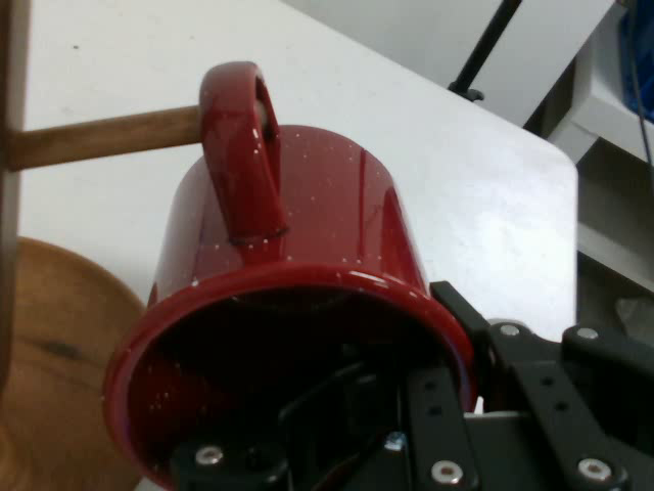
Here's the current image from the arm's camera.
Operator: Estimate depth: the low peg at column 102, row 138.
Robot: approx. 15.0 centimetres
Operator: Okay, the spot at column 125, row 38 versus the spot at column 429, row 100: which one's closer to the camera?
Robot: the spot at column 125, row 38
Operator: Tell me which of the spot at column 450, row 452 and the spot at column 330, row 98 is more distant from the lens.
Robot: the spot at column 330, row 98
